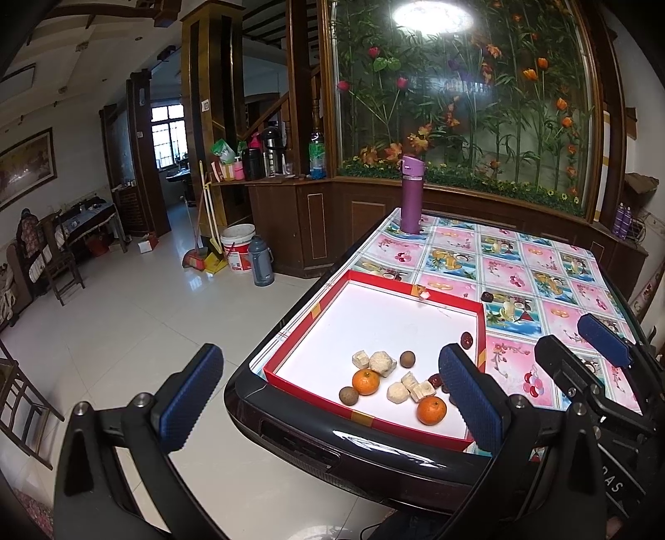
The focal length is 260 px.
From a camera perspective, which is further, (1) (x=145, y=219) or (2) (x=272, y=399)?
(1) (x=145, y=219)

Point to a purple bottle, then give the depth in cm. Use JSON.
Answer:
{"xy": [411, 194], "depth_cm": 66.3}

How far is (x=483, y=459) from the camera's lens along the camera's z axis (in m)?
0.18

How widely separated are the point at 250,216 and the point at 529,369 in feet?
7.68

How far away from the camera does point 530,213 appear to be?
1.12 meters

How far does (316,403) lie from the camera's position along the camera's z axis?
10.59 inches

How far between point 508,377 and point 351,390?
231 millimetres

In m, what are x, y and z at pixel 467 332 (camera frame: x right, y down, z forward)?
(0.218, 0.092, 0.355)

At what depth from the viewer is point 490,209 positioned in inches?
48.68

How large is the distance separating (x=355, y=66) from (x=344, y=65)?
0.08m

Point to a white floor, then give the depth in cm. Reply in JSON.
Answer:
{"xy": [376, 315], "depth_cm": 41.2}

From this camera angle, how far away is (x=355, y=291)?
1.531ft

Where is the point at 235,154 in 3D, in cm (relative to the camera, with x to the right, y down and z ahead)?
(-78.0, -99.1, 185.9)

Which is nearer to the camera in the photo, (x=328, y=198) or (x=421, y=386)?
(x=421, y=386)

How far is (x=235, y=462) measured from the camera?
2.504 ft

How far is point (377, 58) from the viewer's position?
111.2cm

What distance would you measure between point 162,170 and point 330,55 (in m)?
4.02

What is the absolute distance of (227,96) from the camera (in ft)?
5.54

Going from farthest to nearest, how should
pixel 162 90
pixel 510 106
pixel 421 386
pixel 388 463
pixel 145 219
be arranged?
pixel 162 90 > pixel 145 219 > pixel 510 106 > pixel 421 386 > pixel 388 463

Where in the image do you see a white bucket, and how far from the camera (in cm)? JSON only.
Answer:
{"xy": [236, 249], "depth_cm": 190.6}
